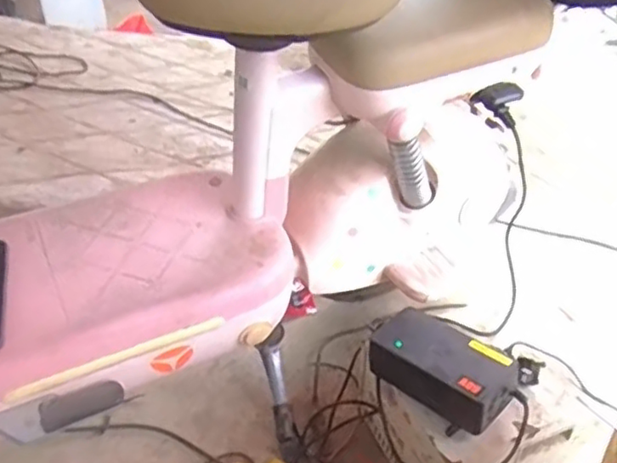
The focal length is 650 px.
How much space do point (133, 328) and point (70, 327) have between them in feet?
0.245

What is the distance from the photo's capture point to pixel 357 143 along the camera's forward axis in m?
0.968

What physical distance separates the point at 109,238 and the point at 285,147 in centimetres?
26.6

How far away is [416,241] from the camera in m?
1.032

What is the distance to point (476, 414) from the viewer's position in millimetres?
752

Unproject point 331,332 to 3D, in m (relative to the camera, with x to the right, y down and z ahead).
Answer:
(0.042, 0.182, 1.178)

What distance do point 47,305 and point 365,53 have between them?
1.605 feet

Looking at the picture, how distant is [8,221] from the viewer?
2.909 ft

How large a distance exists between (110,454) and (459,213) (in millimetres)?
656

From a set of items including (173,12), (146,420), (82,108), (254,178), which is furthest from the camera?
(82,108)

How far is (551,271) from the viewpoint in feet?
3.577

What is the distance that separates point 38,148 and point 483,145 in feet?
3.182

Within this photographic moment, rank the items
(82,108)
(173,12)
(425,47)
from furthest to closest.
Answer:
(82,108) > (425,47) > (173,12)

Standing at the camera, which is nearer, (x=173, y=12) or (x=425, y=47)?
(x=173, y=12)

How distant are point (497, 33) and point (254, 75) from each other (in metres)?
0.334

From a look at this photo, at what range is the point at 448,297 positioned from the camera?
3.303ft

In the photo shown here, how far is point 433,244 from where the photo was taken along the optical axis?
41.51 inches

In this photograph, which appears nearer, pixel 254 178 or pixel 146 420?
pixel 254 178

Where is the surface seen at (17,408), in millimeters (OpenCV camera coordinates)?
(-348, 212, 782)

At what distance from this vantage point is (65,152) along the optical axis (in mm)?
1444

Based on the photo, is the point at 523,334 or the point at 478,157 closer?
the point at 523,334

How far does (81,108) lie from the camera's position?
1.739 metres

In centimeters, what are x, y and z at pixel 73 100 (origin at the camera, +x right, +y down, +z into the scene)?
(-63.5, -35.2, 176.6)
